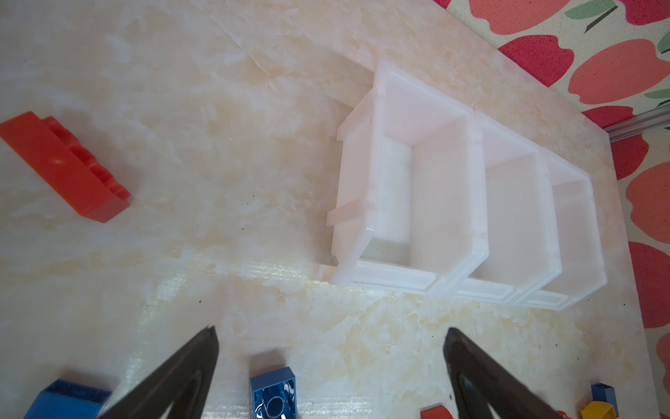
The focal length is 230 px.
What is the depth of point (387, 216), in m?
0.270
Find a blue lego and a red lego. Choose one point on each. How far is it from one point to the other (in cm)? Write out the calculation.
Blue lego: pixel (273, 386), depth ≈ 17.5 cm
Red lego: pixel (54, 141), depth ≈ 14.3 cm
Gap across the image ≈ 20.5 cm
Depth gap = 17.5 - 14.3 = 3.2 cm
Straight-line distance = sqrt(gap across the image^2 + depth gap^2) = sqrt(20.5^2 + 3.2^2) = 20.7 cm
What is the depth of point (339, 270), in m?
0.192
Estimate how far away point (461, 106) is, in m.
0.239
